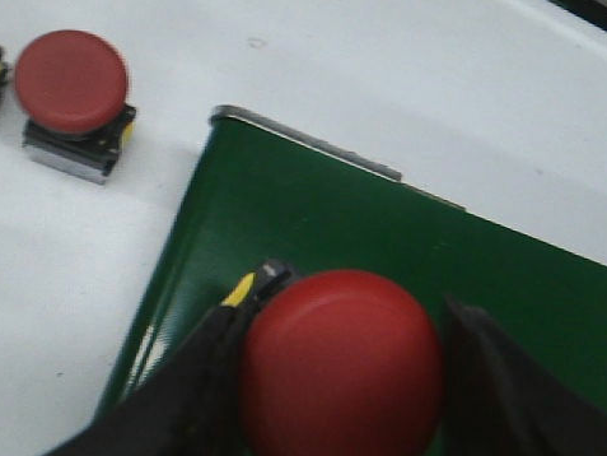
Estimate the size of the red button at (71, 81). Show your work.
Actual size ≈ 3.9 cm
Edges: (71, 31), (71, 134)
Size in pixels = 134 − 31 = 103 px
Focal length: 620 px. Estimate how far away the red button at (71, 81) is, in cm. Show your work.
Distance from the camera = focal length × actual size / size in pixels = 620 × 3.9 / 103 = 23.5 cm
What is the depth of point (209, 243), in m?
0.23
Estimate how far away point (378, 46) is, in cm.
35.6
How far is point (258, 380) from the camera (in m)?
0.11
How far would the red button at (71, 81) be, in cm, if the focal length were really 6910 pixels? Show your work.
Distance from the camera = focal length × actual size / size in pixels = 6910 × 3.9 / 103 = 261.6 cm
